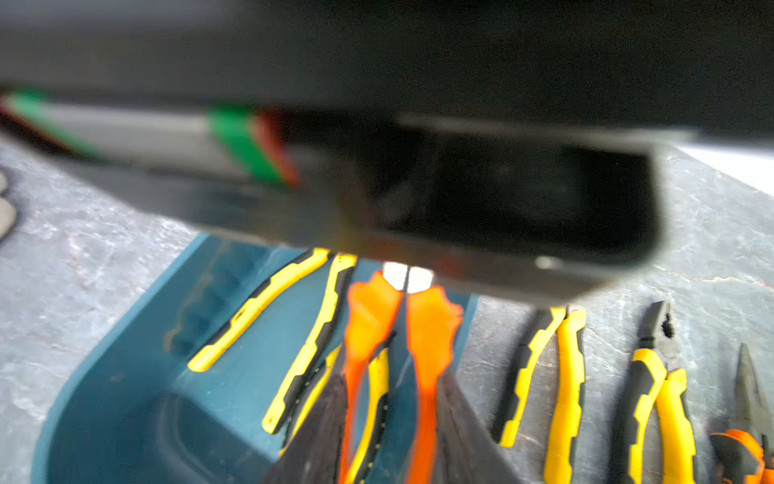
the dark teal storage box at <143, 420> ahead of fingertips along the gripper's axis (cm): 3.3
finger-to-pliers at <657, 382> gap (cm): 24.5
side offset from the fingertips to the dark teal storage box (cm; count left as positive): 14.5
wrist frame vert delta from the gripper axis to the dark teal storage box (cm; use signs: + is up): -7.4
